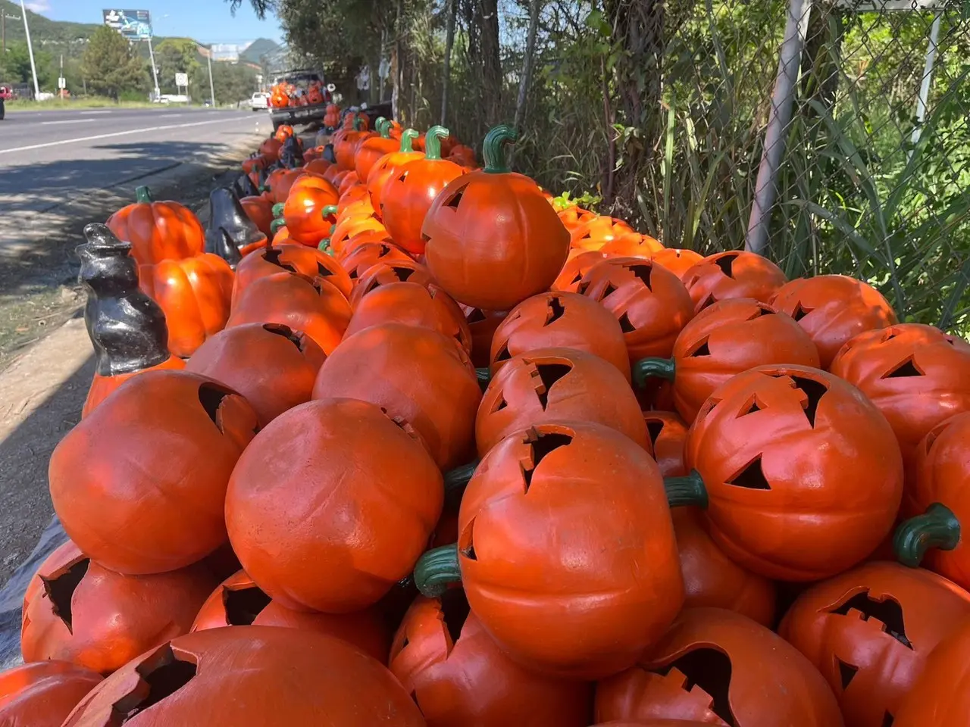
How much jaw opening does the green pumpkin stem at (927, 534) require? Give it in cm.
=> ~4.9 centimeters
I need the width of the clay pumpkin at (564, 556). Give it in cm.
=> ~27.4 centimeters
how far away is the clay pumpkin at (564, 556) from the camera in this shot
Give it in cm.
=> ~85.0 centimeters
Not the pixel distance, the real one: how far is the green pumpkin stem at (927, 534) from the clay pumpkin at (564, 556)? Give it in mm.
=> ~449 millimeters
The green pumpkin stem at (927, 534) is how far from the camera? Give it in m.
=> ~0.961 meters
